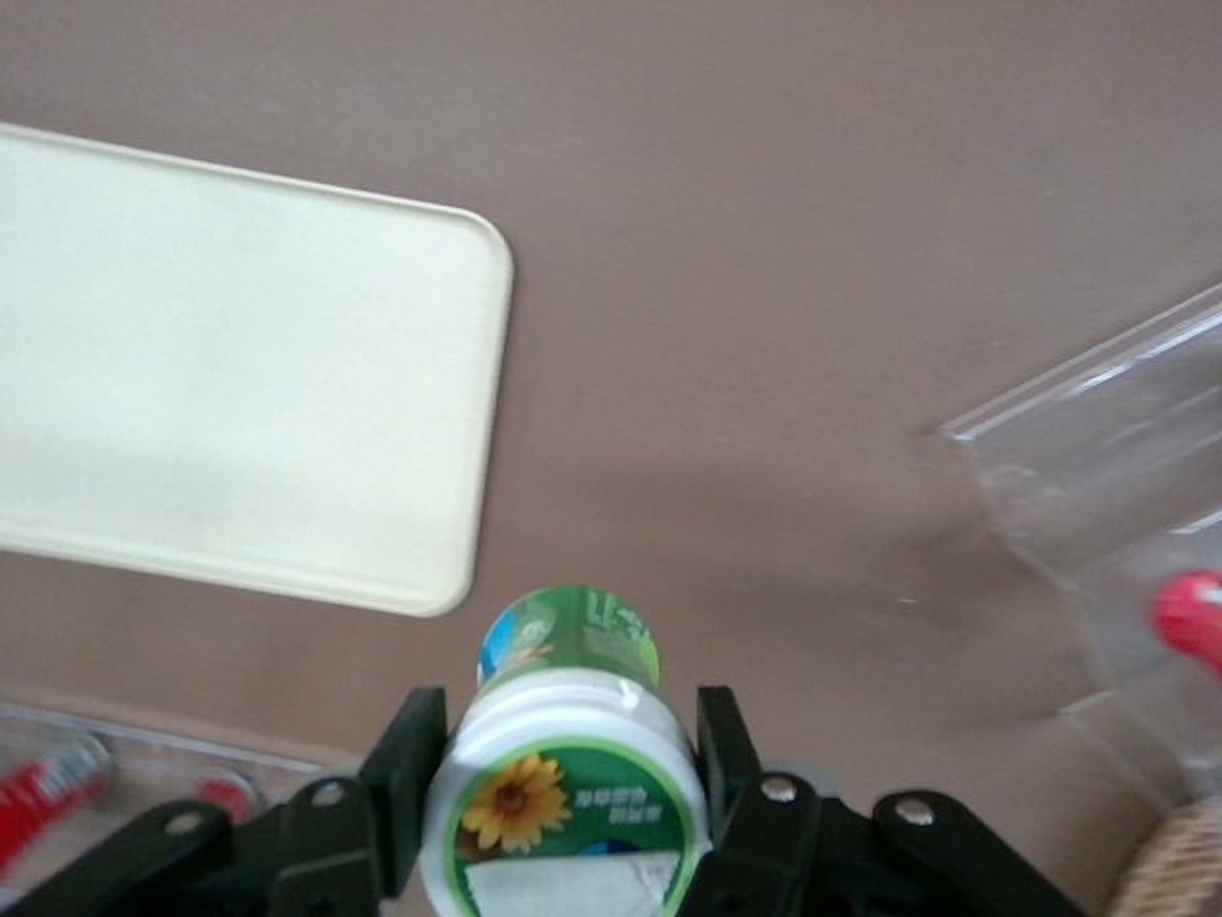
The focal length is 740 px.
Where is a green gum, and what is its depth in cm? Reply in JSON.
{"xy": [566, 744], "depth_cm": 13.3}
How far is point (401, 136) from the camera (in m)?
0.443
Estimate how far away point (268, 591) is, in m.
0.510
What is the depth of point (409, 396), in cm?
47.7
